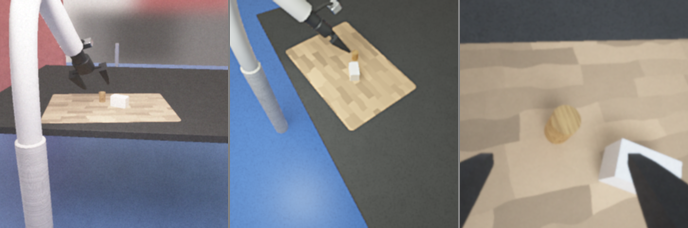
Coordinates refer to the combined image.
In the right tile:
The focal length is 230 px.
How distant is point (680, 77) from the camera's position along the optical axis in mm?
349

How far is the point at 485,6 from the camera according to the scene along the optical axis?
0.293 meters

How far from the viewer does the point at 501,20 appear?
0.960 ft

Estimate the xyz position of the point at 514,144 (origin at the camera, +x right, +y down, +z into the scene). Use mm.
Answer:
(-63, 30, 247)

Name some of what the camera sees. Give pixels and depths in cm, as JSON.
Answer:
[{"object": "cylinder", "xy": [562, 124], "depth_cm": 22.2}, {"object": "block", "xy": [617, 164], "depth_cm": 22.4}]

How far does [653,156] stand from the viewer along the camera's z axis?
9.36 inches

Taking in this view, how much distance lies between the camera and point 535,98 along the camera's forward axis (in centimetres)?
26.9

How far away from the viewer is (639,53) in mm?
341

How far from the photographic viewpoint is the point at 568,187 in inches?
9.76

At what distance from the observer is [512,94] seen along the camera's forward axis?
26.4 cm

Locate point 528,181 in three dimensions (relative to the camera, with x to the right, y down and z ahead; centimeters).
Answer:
(-4.6, 6.6, 23.9)
